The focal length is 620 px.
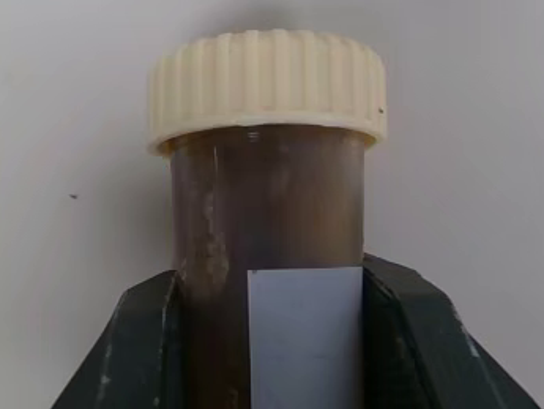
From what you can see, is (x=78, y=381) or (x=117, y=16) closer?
(x=78, y=381)

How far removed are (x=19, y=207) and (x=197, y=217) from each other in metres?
0.037

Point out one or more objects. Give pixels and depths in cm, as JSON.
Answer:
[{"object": "brown tube", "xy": [264, 215], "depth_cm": 7.6}]

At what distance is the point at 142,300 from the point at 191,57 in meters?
0.031

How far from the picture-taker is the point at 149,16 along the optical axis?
4.08 inches

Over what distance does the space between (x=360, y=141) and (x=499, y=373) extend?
1.30 inches

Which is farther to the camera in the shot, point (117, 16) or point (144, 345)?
point (117, 16)

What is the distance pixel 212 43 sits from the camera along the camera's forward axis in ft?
0.253

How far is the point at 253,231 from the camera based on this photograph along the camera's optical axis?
0.250ft

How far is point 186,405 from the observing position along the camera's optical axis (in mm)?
79

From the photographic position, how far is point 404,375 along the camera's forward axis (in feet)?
0.230

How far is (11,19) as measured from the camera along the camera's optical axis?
0.102m

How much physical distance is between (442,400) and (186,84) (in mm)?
47

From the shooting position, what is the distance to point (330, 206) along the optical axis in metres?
0.079

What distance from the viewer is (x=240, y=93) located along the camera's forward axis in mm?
76

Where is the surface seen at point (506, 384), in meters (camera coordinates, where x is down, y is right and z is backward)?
(0.019, 0.024, -0.067)

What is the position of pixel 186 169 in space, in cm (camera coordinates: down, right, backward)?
(-0.5, -1.1, -8.1)
